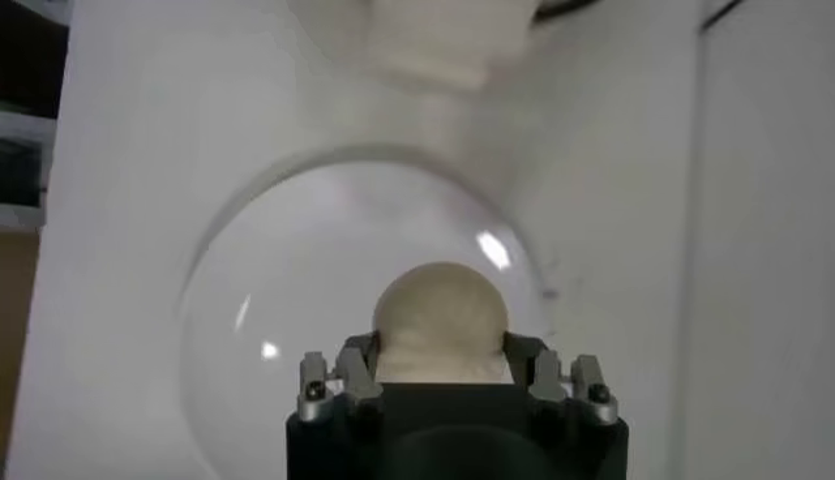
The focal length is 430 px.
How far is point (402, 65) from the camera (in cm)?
40.4
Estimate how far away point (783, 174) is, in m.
0.464
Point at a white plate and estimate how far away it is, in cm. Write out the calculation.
Pixel: (358, 221)
Edges: (180, 384), (495, 213)
Size in the image = sqrt((495 - 180)^2 + (384 - 213)^2) = 358 px
Physical size: about 32.2 cm
Distance = focal length * physical size / size in the image = 430 * 32.2 / 358 = 38.7 cm
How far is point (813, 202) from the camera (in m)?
0.466
